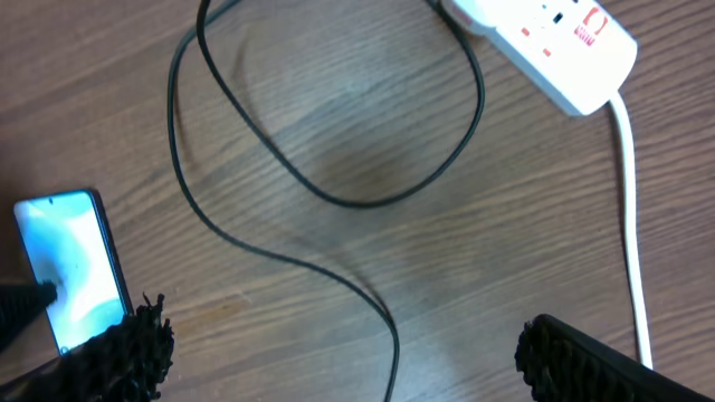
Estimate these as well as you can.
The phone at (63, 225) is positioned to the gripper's left.
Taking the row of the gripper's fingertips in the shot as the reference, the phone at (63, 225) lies above it.
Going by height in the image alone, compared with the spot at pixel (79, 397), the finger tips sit higher.
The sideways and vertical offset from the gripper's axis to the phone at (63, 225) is 25.6 centimeters to the left and 7.9 centimeters down.
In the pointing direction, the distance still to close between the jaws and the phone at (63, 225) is 20.3 centimeters.
